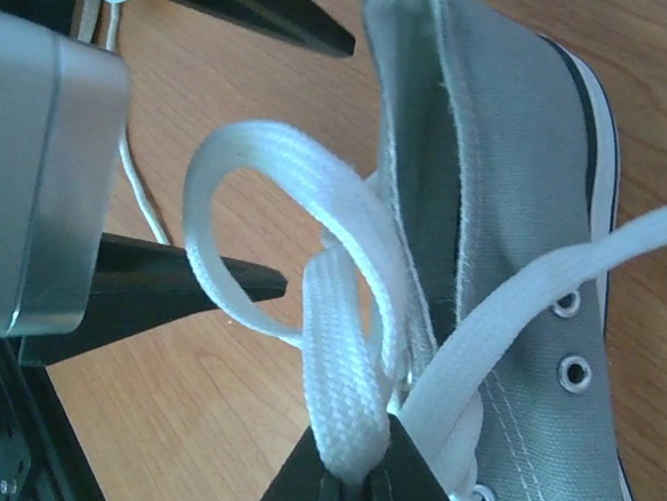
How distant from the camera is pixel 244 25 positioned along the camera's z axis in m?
0.169

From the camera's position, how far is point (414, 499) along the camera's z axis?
2.36 inches

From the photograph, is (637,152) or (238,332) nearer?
(637,152)

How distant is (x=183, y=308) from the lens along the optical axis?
0.153 metres

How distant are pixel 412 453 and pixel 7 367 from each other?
0.445 m

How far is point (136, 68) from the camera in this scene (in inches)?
13.33

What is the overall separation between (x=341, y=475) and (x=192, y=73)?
27.4 centimetres

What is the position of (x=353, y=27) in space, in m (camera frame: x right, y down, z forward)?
(0.009, -0.097, 0.226)

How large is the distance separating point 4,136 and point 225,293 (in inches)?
2.91

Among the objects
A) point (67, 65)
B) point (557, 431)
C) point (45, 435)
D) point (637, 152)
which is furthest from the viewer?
point (45, 435)

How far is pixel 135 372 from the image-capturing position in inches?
12.08

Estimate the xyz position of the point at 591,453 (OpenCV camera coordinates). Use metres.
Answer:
(0.057, 0.045, 0.112)

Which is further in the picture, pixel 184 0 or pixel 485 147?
pixel 184 0

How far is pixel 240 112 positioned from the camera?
26.9 centimetres

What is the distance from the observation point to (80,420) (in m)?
0.342

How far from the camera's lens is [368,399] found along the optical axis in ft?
0.255

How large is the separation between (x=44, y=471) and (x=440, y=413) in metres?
0.374

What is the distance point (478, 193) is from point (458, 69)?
0.028 m

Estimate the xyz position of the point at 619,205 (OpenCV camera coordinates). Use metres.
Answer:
(0.086, -0.013, 0.153)

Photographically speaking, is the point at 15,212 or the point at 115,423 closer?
the point at 15,212

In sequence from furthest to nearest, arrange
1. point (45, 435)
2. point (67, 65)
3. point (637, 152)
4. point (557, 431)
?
point (45, 435), point (637, 152), point (557, 431), point (67, 65)

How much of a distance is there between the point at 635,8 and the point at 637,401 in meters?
0.117

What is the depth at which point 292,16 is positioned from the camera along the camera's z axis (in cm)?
14.8
